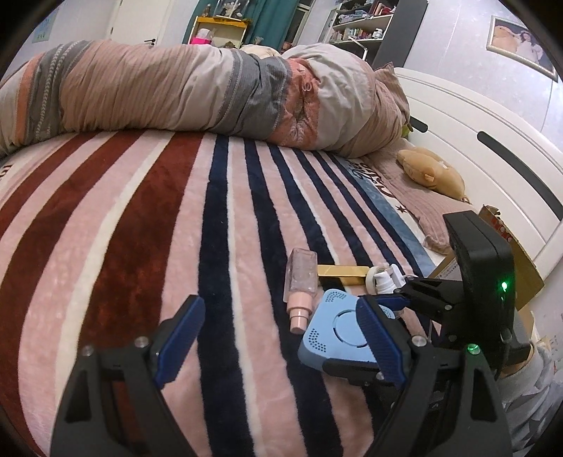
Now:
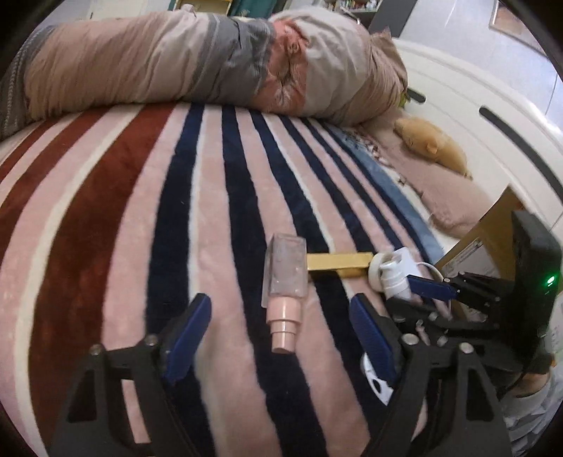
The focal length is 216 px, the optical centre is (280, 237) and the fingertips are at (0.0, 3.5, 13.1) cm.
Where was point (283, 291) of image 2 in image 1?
[300, 287]
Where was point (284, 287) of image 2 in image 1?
[301, 285]
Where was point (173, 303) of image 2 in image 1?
[218, 295]
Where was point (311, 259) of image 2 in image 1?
[321, 268]
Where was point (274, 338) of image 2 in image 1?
[292, 321]
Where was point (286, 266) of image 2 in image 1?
[302, 271]
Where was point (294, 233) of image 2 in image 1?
[308, 249]
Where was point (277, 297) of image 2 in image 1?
[295, 292]
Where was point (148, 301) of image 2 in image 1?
[199, 292]
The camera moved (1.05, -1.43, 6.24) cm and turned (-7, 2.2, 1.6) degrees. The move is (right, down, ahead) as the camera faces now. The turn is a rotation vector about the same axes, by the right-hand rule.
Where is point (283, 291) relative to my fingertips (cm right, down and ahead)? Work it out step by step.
Match in image 1: (300, 287)
Lens distortion: small
With the camera's turn undone = (300, 287) rotated by (7, -2.2, -1.6) degrees = (292, 259)
Parallax in y = 259 - 291 = -32 px
Pixels from centre = 259 - 237 = 22 px
Depth = (focal length * move down - pixels from centre * move ahead) / parallax = (216 * (-1.43) - 22 * 6.24) / (-32) = (-308.88 - 137.28) / (-32) = -446.16 / (-32) = 13.9 cm
Right of the camera = (x - centre x) * depth / focal length = (283 - 280) * 13.9 / 216 = 0.2 cm
Down from the camera = (y - centre y) * depth / focal length = (291 - 237) * 13.9 / 216 = 3.5 cm
From the fingertips = (right, down, depth) - fingertips = (0.2, 3.5, 13.9) - (0.0, 3.5, 13.1) = (0.2, 0.0, 0.8) cm
Between the fingers? maybe
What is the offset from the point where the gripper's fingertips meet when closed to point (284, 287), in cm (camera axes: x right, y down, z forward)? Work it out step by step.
Match in image 1: (301, 285)
Lens distortion: small
With the camera's turn undone = (301, 285) rotated by (7, -2.2, -1.6) degrees = (293, 257)
Parallax in y = 257 - 287 = -30 px
Pixels from centre = 257 - 237 = 20 px
Depth = (focal length * move down - pixels from centre * move ahead) / parallax = (216 * (-1.43) - 20 * 6.24) / (-30) = (-308.88 - 124.8) / (-30) = -433.68 / (-30) = 14.5 cm
Right of the camera = (x - centre x) * depth / focal length = (284 - 280) * 14.5 / 216 = 0.3 cm
Down from the camera = (y - centre y) * depth / focal length = (287 - 237) * 14.5 / 216 = 3.4 cm
From the fingertips = (right, down, depth) - fingertips = (0.3, 3.4, 14.5) - (0.0, 3.5, 13.1) = (0.3, -0.1, 1.4) cm
Between the fingers? maybe
